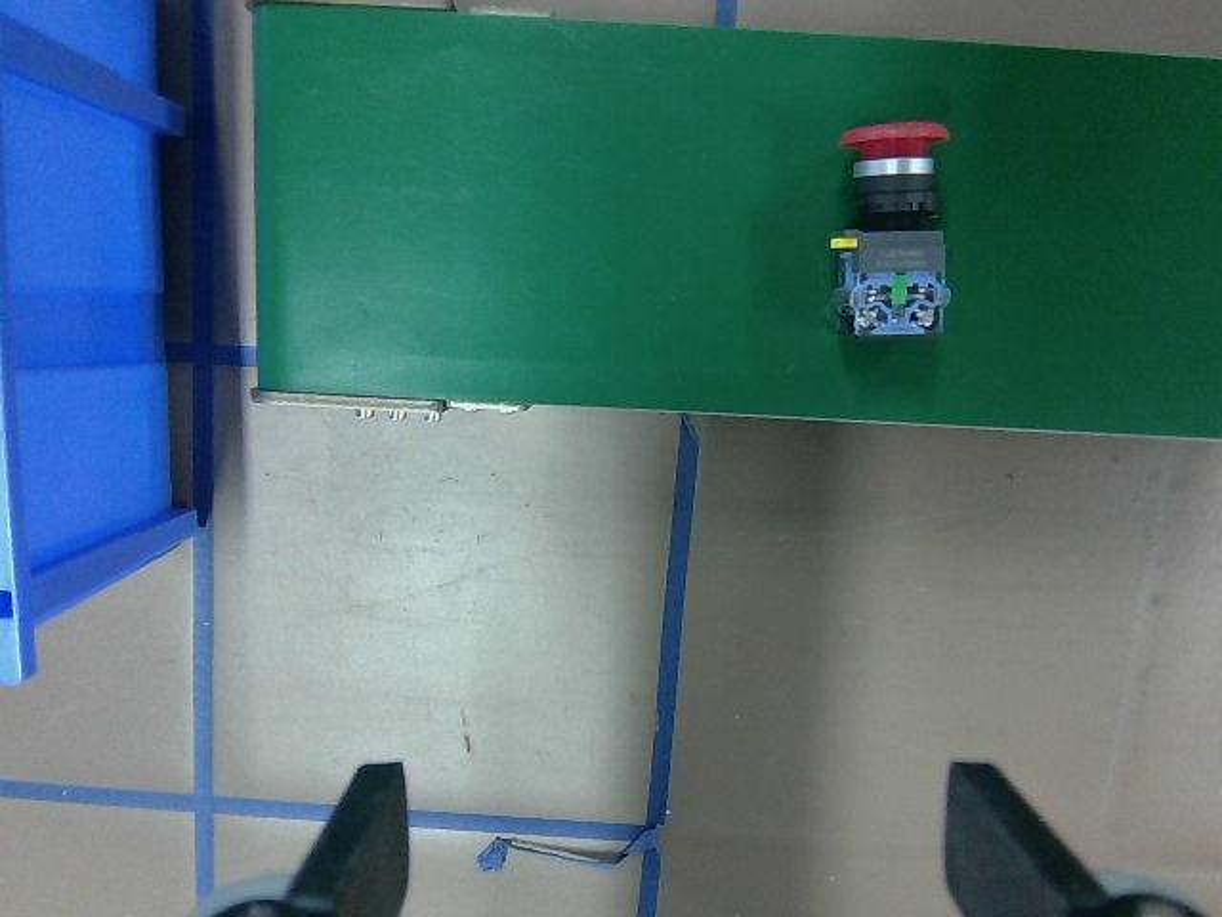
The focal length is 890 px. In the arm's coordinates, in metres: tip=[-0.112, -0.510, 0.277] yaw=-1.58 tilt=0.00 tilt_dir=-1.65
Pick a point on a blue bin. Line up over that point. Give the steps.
Blue bin: pixel (86, 514)
Going straight down, the gripper lands at: (642, 512)
Gap right in the picture ≈ -0.229 m
Gap up in the picture ≈ 0.017 m
Picture right, in the arm's axes = (cos(yaw), sin(yaw)) = (cos(-1.58), sin(-1.58)) = (-0.009, -1.000)
Picture up, in the arm's axes = (-sin(yaw), cos(yaw)) = (1.000, -0.009)
Move = gap right × picture right + gap up × picture up = -0.229 × (-0.009, -1.000) + 0.017 × (1.000, -0.009) = (0.019, 0.229) m
Goal = tip + move = (-0.112, -0.510) + (0.019, 0.229) = (-0.093, -0.281) m
Distance to move = √(0.019² + 0.229²) = 0.230 m
Already lined up (within 0.02 m)? 0.230 ≥ 0.02, so no
